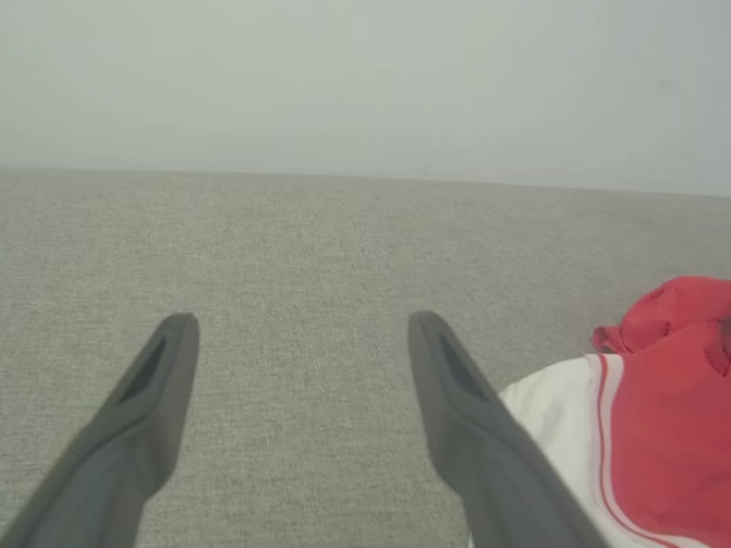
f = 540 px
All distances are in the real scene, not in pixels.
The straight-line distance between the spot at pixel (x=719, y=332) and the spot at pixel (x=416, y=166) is 437 millimetres.
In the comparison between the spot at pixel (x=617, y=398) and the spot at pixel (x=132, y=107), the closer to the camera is the spot at pixel (x=617, y=398).
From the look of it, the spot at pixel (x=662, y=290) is 312 millimetres from the camera.
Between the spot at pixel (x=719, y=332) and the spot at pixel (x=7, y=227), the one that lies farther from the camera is the spot at pixel (x=7, y=227).
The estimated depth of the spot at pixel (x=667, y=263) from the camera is 397 millimetres.
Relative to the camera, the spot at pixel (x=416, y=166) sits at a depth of 657 millimetres.
